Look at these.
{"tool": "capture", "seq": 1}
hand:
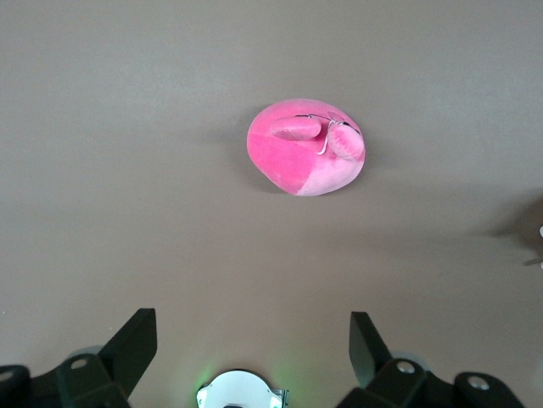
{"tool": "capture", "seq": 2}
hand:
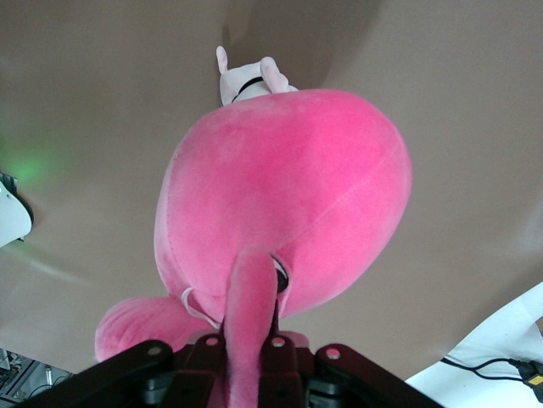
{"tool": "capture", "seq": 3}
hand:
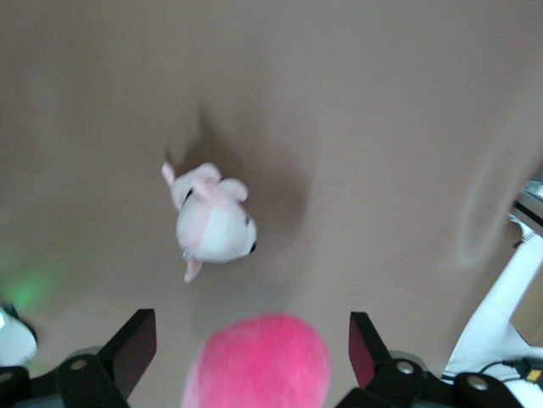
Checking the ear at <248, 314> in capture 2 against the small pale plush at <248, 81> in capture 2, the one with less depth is the ear.
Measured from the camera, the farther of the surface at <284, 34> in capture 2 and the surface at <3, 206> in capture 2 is the surface at <3, 206> in capture 2.
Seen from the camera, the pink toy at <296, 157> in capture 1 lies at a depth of 44.1 cm.
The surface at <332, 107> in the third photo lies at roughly 49.4 cm from the camera.
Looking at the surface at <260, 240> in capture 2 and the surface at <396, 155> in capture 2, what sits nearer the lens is the surface at <260, 240> in capture 2.
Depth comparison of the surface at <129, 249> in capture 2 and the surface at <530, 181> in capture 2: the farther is the surface at <129, 249> in capture 2.
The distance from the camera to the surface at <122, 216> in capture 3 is 59.9 cm.
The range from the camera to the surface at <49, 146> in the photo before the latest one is 58.1 cm.
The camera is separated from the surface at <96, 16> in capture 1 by 55.2 cm.
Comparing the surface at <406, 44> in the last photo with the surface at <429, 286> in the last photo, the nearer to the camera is the surface at <406, 44> in the last photo.
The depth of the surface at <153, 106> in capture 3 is 50.5 cm.
